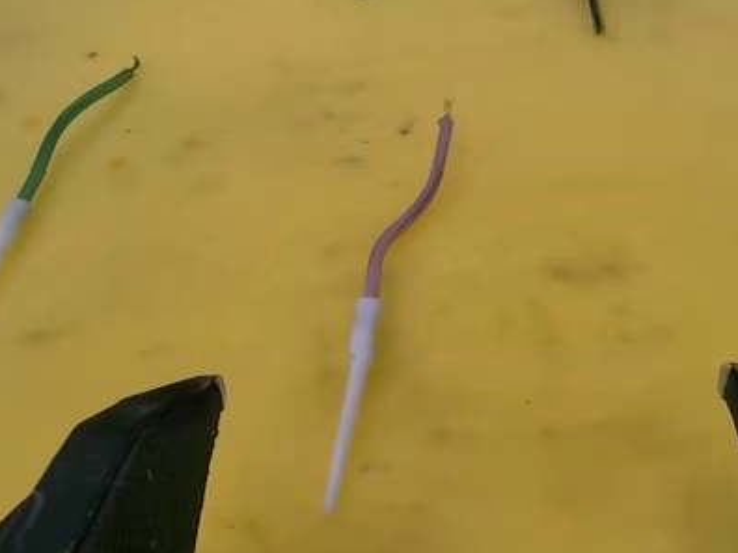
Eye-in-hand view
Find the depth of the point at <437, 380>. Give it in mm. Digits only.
140
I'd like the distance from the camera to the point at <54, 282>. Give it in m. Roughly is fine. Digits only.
0.16
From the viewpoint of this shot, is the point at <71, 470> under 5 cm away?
nope
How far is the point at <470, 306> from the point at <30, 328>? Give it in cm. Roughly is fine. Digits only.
9
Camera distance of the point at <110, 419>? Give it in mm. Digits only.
79
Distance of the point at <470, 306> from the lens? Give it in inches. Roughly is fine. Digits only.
6
